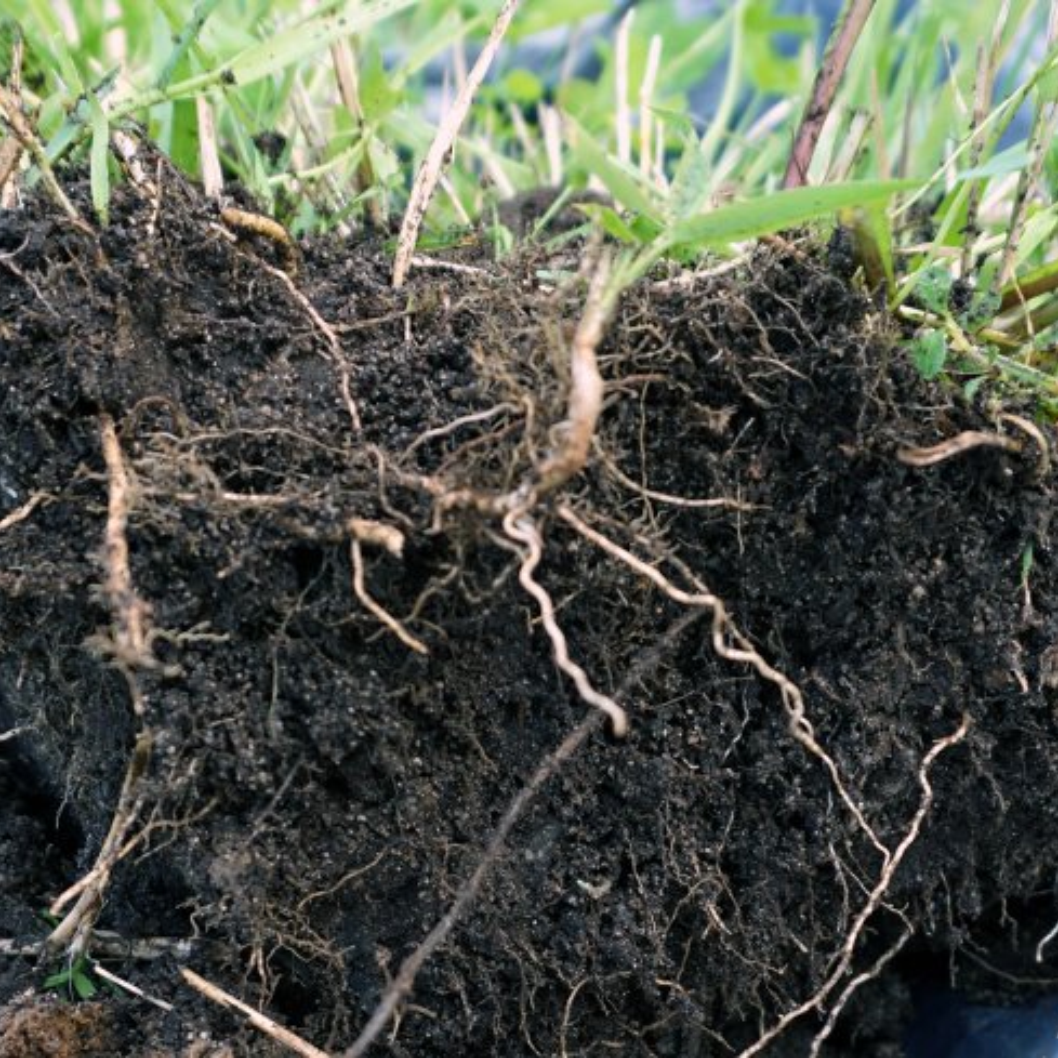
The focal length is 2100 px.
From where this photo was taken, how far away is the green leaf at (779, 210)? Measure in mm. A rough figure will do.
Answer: about 251 mm
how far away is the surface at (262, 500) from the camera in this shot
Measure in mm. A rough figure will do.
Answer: about 259 mm
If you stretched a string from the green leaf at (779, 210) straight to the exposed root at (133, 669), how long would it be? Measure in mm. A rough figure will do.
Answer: about 97 mm
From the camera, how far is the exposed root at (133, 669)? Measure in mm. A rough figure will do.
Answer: about 261 mm
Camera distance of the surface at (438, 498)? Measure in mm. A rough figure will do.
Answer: about 254 mm
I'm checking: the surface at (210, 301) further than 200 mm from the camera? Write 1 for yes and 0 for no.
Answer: 1
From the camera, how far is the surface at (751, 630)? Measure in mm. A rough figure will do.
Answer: about 287 mm
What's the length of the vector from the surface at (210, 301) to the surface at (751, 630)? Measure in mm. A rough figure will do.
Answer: about 85 mm
